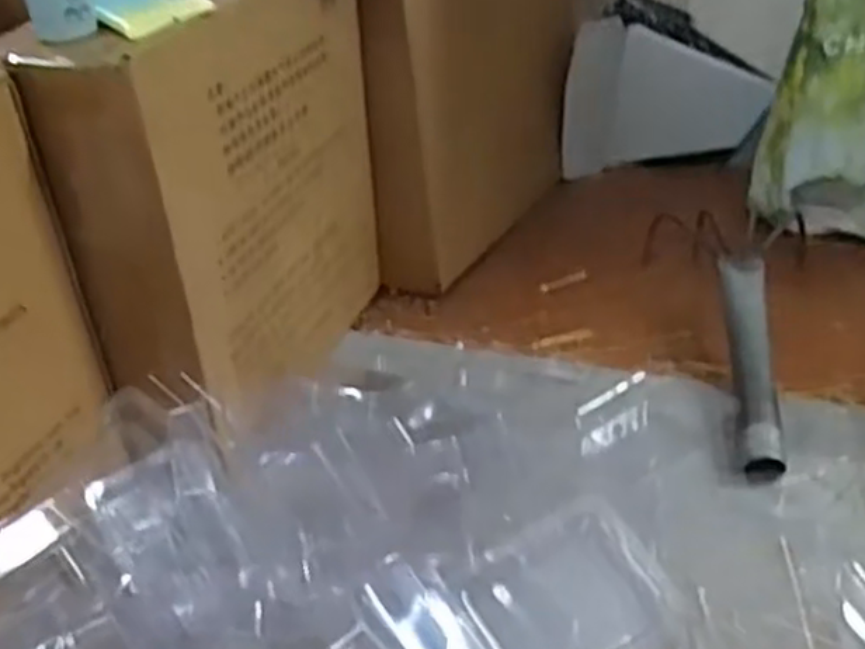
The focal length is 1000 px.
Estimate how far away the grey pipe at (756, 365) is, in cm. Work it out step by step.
Edge pixels: (738, 252), (764, 478)
True span ≈ 14.4 cm
Apparent span = √((764 − 738)² + (478 − 252)²) = 227 px
Distance from the camera = focal length × true span ÷ apparent span = 1000 × 14.4 ÷ 227 = 63.4 cm
